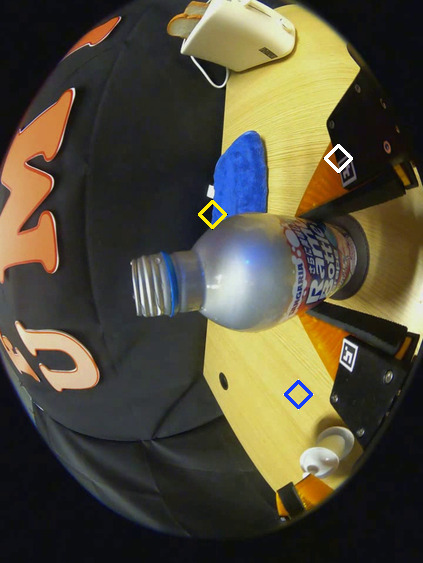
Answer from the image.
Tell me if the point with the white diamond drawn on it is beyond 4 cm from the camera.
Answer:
Yes
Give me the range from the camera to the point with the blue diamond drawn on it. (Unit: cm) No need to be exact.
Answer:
23
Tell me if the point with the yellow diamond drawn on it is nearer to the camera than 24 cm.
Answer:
No
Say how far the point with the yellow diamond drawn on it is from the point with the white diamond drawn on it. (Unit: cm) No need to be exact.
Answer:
31
